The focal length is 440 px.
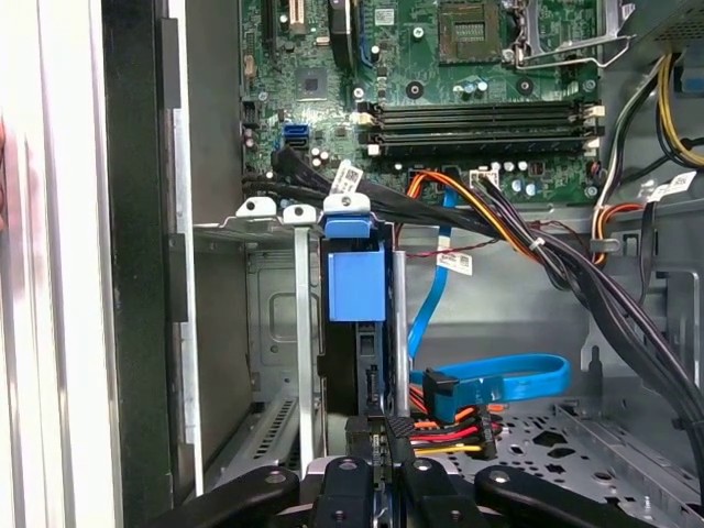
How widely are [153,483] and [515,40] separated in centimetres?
32.9

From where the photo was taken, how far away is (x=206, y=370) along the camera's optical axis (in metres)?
0.216

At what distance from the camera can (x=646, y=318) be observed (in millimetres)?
212

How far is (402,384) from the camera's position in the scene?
0.176 m

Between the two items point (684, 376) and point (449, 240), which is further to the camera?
point (449, 240)

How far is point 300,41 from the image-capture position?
30.3 centimetres

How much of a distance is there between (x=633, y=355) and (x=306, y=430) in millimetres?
150

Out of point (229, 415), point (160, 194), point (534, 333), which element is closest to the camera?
point (160, 194)

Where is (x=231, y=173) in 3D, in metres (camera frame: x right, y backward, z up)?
(-0.072, -0.269, 0.059)

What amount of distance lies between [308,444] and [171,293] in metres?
0.078

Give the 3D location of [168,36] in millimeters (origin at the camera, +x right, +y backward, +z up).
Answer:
(-64, -154, 82)

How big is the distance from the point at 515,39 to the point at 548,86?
0.039m

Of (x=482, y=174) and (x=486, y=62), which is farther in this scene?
(x=486, y=62)

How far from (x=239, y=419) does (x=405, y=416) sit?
0.142m

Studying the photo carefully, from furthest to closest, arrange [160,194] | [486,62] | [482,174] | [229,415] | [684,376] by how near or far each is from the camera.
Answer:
1. [486,62]
2. [482,174]
3. [229,415]
4. [684,376]
5. [160,194]

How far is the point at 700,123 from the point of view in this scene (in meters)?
0.303

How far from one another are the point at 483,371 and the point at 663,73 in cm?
23.6

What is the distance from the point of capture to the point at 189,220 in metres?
0.157

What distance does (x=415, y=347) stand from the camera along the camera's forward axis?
0.249m

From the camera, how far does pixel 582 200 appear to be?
300mm

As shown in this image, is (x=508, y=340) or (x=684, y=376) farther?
(x=508, y=340)

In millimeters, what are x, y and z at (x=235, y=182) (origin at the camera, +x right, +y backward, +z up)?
(-73, -279, 56)

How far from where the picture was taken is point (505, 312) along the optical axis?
0.320 meters
